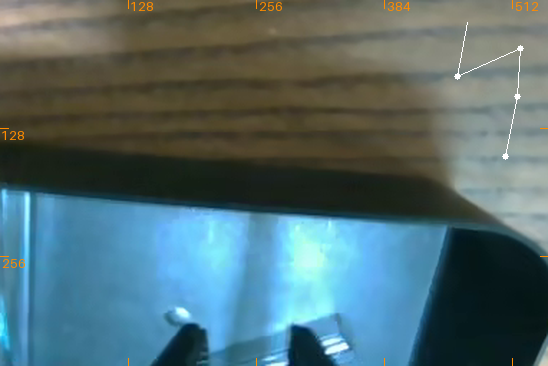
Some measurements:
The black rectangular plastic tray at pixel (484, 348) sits 7 cm from the gripper's fingertips.
